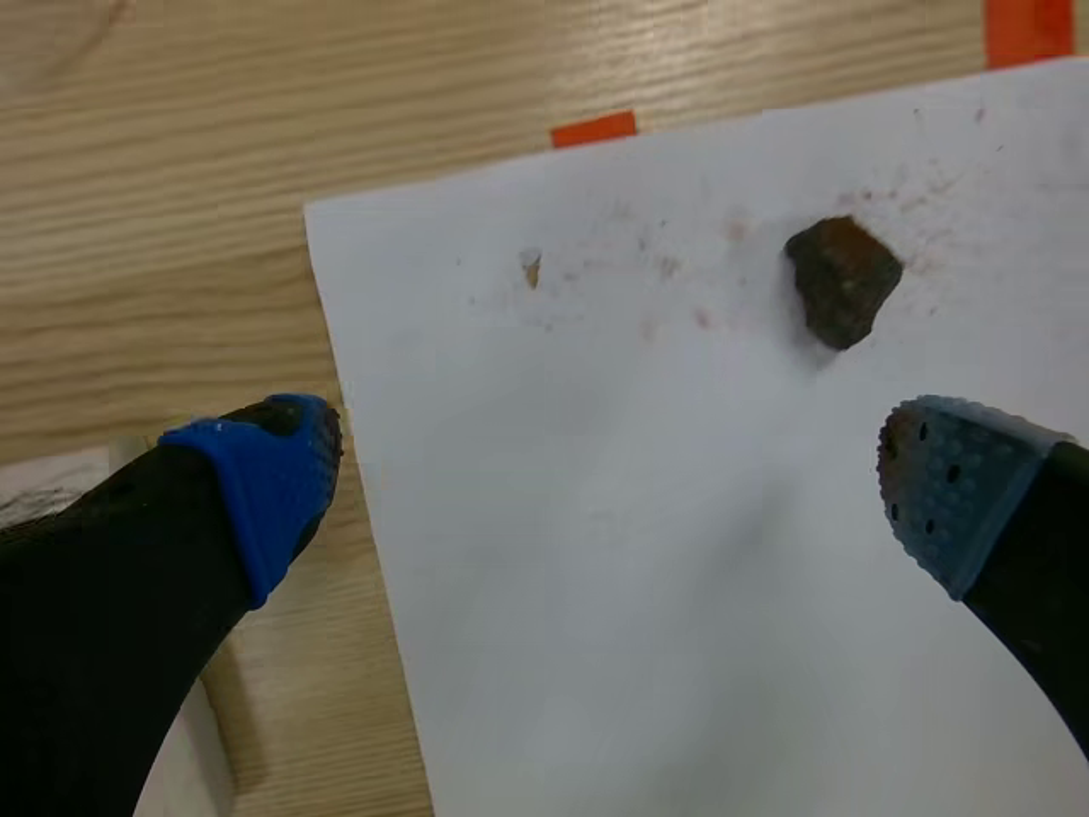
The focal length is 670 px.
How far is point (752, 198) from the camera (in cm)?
15.8
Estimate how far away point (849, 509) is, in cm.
16.8
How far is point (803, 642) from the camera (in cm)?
17.3
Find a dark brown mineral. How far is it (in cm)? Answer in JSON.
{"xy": [844, 271], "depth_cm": 14.3}
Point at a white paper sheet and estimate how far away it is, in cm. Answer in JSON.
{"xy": [664, 611], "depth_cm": 17.2}
